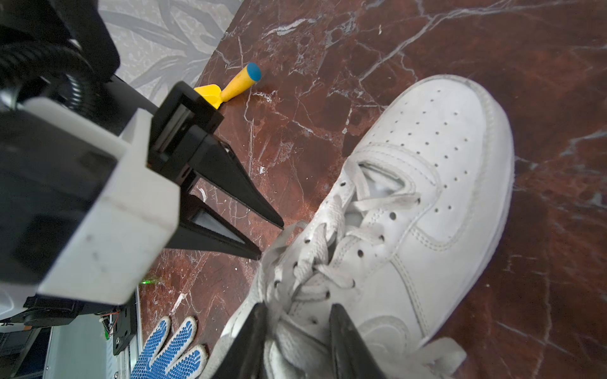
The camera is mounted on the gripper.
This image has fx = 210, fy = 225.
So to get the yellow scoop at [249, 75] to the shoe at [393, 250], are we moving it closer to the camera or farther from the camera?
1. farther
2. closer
2

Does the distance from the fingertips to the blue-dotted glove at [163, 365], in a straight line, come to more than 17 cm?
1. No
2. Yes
2

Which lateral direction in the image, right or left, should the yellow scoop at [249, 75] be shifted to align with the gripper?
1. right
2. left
1

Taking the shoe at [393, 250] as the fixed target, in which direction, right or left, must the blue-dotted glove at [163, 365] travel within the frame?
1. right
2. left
1

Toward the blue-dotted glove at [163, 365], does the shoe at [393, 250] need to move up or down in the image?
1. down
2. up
1

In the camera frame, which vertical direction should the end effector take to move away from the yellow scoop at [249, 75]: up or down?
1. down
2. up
1

